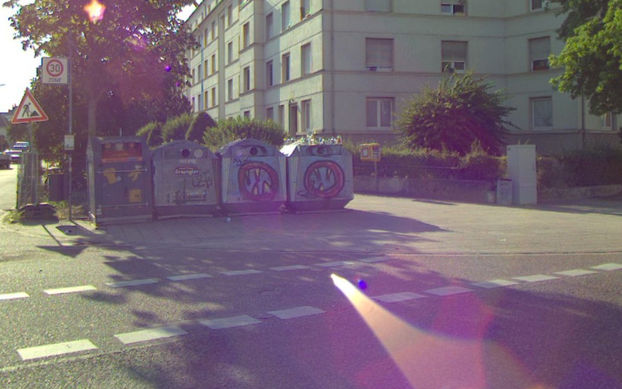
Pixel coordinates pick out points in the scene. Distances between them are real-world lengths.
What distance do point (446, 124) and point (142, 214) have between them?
12501 mm

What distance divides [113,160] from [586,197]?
1281cm

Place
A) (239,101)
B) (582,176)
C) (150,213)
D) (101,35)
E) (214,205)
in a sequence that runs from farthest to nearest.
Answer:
(239,101), (582,176), (101,35), (214,205), (150,213)

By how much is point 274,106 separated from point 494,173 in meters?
24.8

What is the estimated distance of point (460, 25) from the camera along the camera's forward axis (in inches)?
1415

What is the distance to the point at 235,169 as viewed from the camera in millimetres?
14046

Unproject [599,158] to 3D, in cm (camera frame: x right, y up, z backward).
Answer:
(849, 111, -2073)

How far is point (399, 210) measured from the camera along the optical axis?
1431 centimetres

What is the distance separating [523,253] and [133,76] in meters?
10.6

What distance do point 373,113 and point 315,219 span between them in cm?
2248

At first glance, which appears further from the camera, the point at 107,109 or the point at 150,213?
the point at 107,109

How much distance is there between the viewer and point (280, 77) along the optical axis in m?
39.4

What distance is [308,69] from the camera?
113 feet

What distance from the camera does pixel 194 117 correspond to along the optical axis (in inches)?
1610

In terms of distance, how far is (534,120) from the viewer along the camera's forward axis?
3622cm

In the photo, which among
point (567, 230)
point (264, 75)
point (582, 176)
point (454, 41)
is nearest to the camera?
point (567, 230)

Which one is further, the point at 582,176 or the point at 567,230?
the point at 582,176

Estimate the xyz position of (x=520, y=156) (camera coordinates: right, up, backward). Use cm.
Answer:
(515, 96, -1708)

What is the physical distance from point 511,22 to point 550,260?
100 ft

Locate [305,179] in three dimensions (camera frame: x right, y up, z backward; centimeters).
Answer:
(-15, 33, -1466)

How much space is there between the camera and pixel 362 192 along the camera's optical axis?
1832cm

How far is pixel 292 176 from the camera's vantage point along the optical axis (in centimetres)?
1455

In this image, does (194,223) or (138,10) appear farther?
(138,10)
